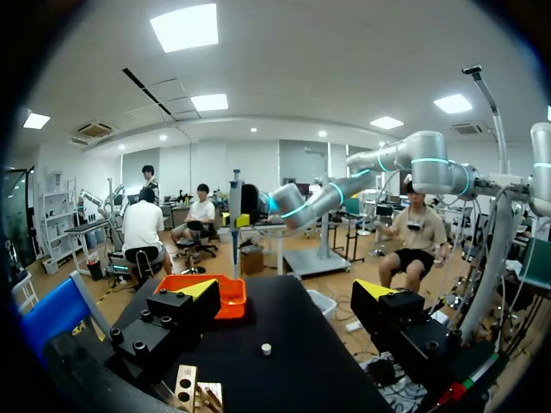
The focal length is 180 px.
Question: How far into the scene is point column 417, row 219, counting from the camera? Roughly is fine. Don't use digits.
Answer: Four feet

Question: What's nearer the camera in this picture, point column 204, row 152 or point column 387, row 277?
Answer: Point column 387, row 277

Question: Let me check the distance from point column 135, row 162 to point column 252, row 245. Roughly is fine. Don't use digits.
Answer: Seventeen feet

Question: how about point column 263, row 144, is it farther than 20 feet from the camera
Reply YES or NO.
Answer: NO

